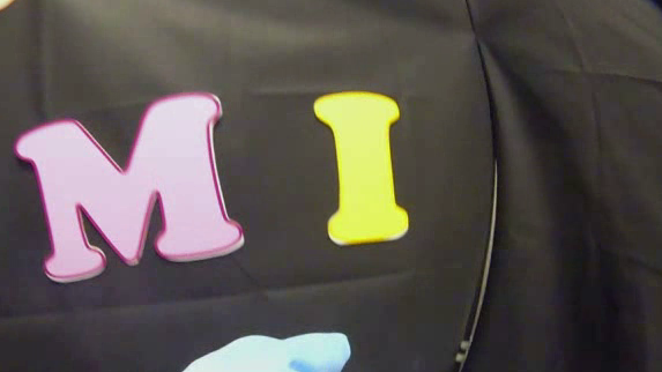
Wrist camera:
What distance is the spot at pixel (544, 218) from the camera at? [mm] Roughly 641 millimeters.
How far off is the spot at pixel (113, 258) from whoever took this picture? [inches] Estimated at 21.1 inches.
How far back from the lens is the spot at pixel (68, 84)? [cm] Looks like 51.6 centimeters.
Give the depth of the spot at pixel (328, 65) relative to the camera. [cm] About 65.2 centimeters.
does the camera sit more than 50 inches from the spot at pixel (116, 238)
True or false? False.
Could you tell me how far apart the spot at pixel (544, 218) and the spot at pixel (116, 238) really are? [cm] ~76.7 centimeters
